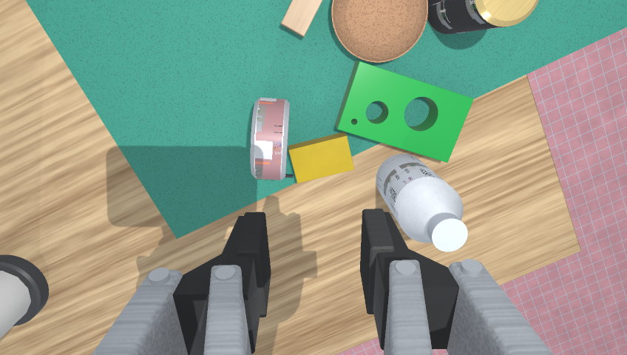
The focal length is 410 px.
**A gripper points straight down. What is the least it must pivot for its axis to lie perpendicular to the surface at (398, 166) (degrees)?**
90 deg

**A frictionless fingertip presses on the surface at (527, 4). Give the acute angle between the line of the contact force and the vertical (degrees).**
1 deg

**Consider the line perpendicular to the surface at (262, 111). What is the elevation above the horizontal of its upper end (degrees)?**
40 deg

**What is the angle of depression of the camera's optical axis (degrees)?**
73 deg

